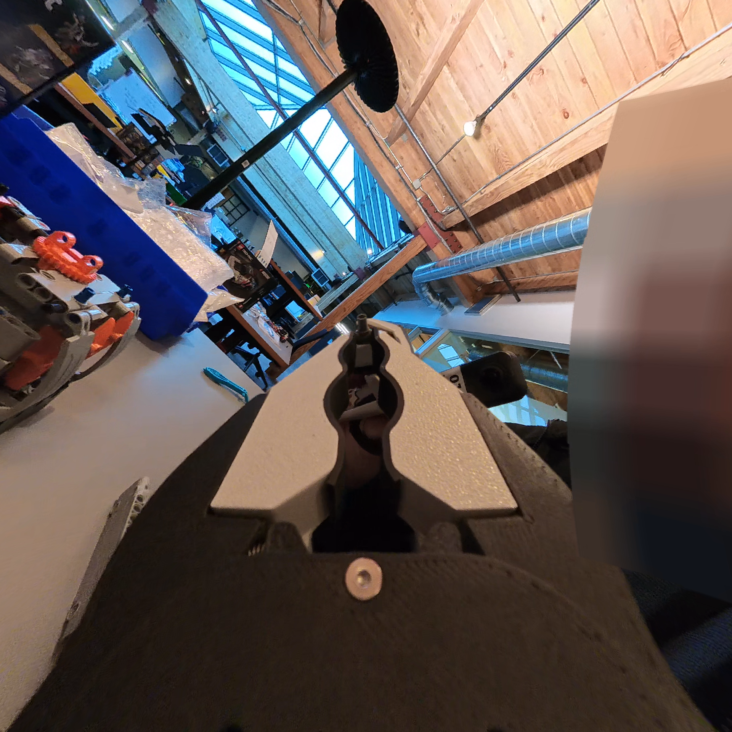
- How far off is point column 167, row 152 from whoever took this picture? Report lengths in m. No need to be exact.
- roughly 2.53 metres
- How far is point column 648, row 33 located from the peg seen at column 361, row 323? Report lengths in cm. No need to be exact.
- roughly 296 centimetres
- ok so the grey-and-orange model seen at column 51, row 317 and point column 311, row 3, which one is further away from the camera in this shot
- point column 311, row 3
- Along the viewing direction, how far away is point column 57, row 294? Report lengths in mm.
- roughly 156 millimetres
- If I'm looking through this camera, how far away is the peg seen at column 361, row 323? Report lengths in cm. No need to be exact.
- roughly 14 centimetres
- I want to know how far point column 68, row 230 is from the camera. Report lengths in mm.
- roughly 378 millimetres
